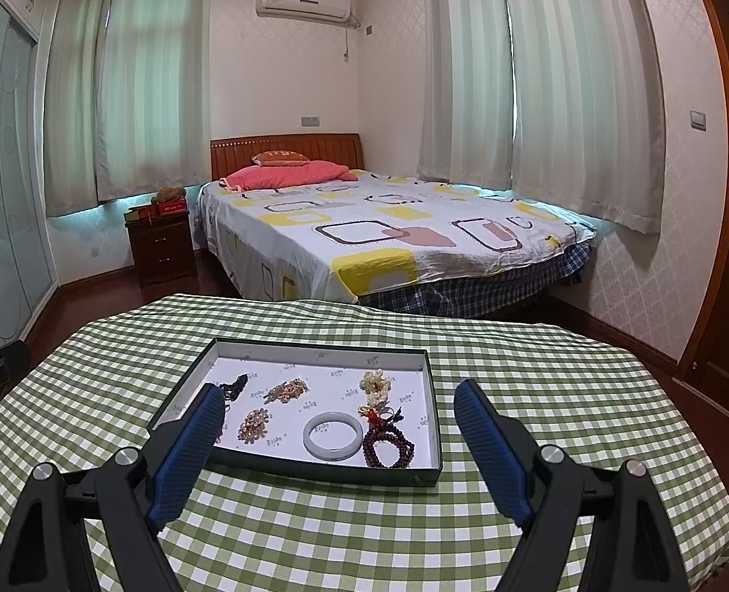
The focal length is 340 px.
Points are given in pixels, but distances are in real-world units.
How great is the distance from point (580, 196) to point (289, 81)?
7.841ft

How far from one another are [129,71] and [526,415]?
9.252 feet

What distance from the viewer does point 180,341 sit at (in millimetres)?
533

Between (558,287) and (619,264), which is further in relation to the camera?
(558,287)

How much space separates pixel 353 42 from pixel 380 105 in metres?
0.80

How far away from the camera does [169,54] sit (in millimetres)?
1651

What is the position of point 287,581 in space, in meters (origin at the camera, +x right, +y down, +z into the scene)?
(-0.059, 0.243, 0.199)

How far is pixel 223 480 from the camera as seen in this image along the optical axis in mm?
293

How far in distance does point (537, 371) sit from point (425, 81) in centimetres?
231.3

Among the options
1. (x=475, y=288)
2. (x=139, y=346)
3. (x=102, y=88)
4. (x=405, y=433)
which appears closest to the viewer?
(x=405, y=433)

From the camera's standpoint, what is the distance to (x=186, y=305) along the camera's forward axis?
708 mm

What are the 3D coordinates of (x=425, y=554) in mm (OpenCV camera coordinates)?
(61, 231, 229)

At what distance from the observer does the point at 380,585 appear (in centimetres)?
20.2

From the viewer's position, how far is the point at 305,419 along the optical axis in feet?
1.27

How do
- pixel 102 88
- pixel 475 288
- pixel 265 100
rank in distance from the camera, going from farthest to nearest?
1. pixel 265 100
2. pixel 102 88
3. pixel 475 288

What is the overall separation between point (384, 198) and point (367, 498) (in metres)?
1.41

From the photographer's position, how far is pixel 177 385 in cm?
38.1

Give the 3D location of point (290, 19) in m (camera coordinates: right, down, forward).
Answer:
(-0.586, -2.430, 2.109)

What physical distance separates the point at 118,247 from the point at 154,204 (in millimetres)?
521

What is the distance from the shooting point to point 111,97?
150.7cm

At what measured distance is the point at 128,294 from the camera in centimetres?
184.7

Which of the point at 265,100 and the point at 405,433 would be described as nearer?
the point at 405,433

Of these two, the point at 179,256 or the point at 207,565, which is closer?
the point at 207,565
